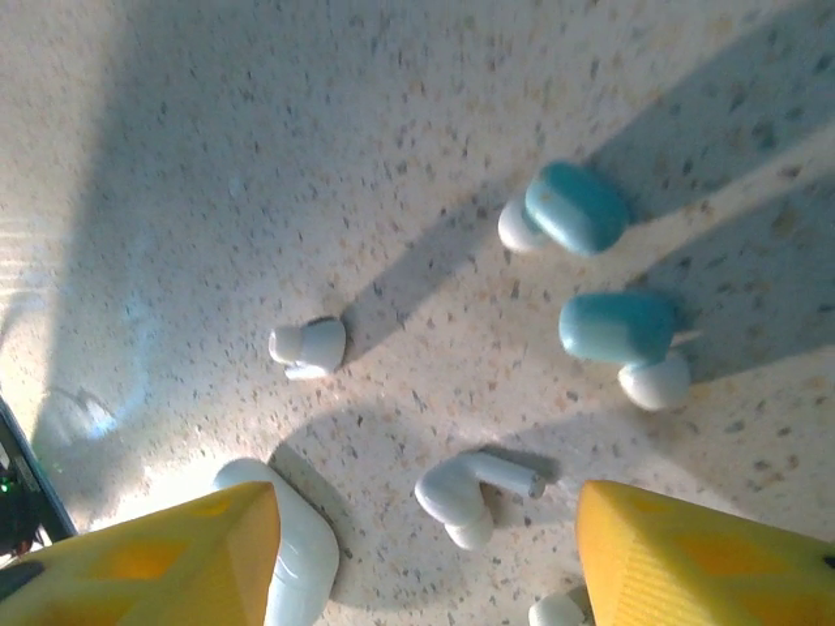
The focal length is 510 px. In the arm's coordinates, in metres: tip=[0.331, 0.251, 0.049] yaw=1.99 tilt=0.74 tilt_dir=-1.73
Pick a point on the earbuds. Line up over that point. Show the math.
Earbuds: pixel (470, 489)
Where the gripper would land: (526, 449)
Error right in the image ≈ -0.011 m
Error up in the image ≈ -0.010 m
Image right, in the arm's axes = (cos(yaw), sin(yaw)) = (cos(1.99), sin(1.99)) = (-0.407, 0.913)
Image up, in the arm's axes = (-sin(yaw), cos(yaw)) = (-0.913, -0.407)
Move = error right × image right + error up × image up = -0.011 × (-0.407, 0.913) + (-0.010) × (-0.913, -0.407) = (0.014, -0.006) m
New position = tip + move = (0.331, 0.251) + (0.014, -0.006) = (0.345, 0.245) m
Distance to move = √(0.014² + (-0.006)²) = 0.015 m
Lined up to begin with (within 0.02 m)? 0.015 < 0.02, so yes
